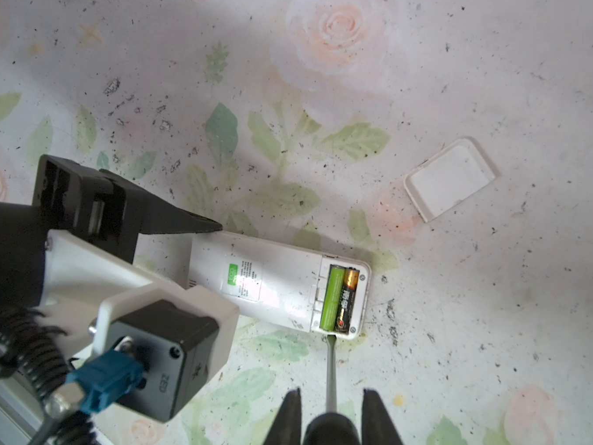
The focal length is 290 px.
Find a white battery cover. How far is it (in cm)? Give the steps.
Location: (450, 178)
Opposite edges: (433, 156), (463, 200)
Apparent size = sqrt((463 - 433)^2 + (200 - 156)^2) = 53 px
Real size: about 3.8 cm
Distance = focal length * real size / apparent size = 290 * 3.8 / 53 = 20.8 cm
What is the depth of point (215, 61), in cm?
25.6
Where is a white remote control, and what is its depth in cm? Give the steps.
Location: (274, 279)
Opposite edges: (189, 264), (365, 303)
Apparent size = sqrt((365 - 189)^2 + (303 - 264)^2) = 180 px
Real size: about 13.6 cm
Distance = focal length * real size / apparent size = 290 * 13.6 / 180 = 21.9 cm
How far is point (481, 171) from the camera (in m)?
0.212
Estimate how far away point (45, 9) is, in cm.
29.2
